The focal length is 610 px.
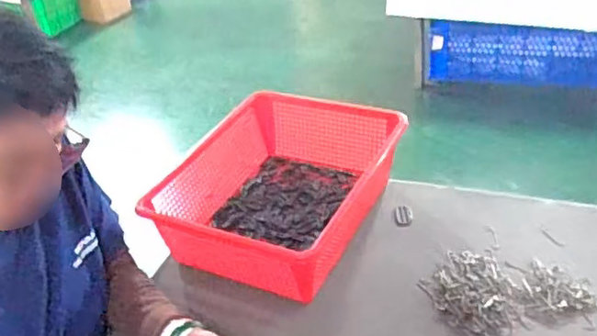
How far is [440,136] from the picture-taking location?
239.2cm

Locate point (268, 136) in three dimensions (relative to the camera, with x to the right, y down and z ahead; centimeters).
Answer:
(-5.6, -5.9, 114.8)

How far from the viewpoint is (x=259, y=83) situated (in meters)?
2.685

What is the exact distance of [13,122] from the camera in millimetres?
703

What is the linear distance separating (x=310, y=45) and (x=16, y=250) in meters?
2.138

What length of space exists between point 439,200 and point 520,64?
1.579 m

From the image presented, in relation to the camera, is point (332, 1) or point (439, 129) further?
point (332, 1)

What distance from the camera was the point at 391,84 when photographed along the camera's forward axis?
2.622m

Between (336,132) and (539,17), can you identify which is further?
(539,17)

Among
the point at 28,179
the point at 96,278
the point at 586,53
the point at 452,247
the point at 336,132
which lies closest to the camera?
the point at 28,179

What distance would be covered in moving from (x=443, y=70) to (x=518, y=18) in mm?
345

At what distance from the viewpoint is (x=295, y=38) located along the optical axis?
110.22 inches

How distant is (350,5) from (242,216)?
178.3cm

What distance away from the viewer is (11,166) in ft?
2.359

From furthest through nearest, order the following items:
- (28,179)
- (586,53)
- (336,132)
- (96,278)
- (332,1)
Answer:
(332,1), (586,53), (336,132), (96,278), (28,179)

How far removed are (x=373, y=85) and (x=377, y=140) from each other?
5.421 feet

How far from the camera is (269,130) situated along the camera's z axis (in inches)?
45.09

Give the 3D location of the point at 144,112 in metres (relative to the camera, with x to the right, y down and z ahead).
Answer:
(-0.655, -0.237, 2.614)

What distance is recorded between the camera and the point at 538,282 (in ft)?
2.821

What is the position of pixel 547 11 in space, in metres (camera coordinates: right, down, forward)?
(0.953, -0.598, 2.345)

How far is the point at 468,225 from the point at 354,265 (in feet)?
0.668

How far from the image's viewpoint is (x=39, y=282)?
77.6 cm

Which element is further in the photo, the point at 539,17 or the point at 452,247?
the point at 539,17
